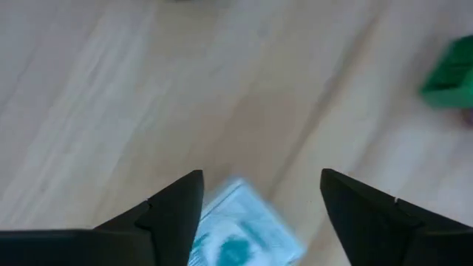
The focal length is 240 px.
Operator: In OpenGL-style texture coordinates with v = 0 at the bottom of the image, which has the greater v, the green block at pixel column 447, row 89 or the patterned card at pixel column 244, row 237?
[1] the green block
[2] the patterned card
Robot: 1
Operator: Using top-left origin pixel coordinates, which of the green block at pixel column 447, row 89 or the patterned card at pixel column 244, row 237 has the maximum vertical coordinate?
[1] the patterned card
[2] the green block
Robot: 1
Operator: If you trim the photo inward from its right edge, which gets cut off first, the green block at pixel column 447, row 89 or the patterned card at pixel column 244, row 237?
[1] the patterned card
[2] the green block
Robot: 2
